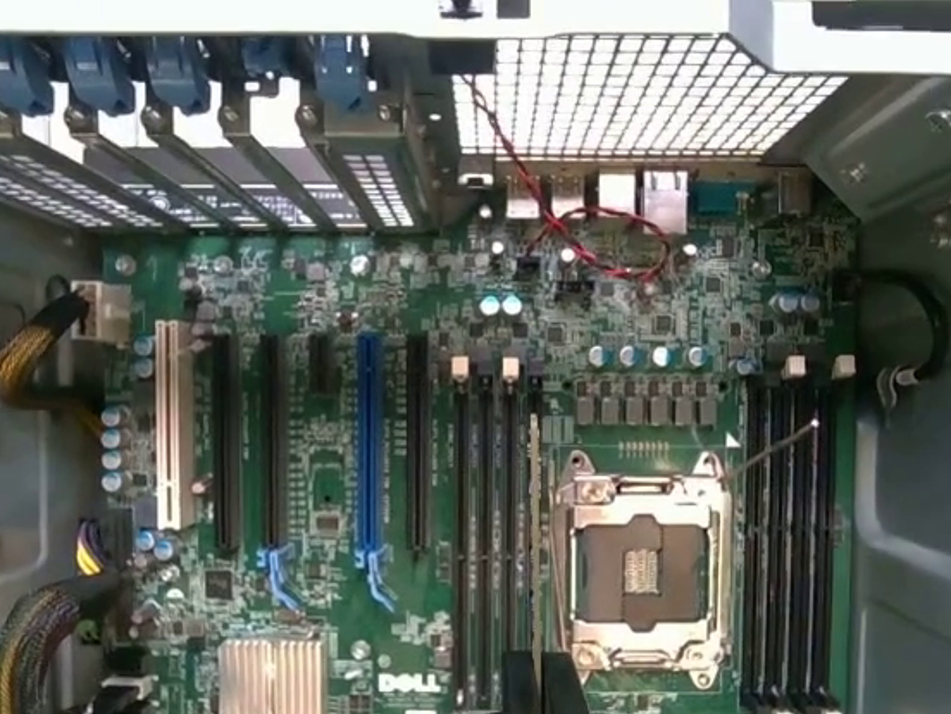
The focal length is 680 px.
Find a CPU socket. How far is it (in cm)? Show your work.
Location: (645, 538)
Opposite edges: (641, 667), (644, 476)
Apparent size = √((644 - 641)² + (667 - 476)²) = 191 px
Actual size ≈ 8.2 cm
Depth = focal length × actual size / apparent size = 680 × 8.2 / 191 = 29.2 cm
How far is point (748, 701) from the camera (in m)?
0.289
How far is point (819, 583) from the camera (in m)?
0.289
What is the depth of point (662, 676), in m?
0.294
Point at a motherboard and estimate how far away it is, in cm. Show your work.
Location: (398, 461)
Opposite edges: (104, 473), (851, 473)
Apparent size = 851 - 104 = 747 px
Actual size ≈ 31.9 cm
Depth = focal length × actual size / apparent size = 680 × 31.9 / 747 = 29.0 cm
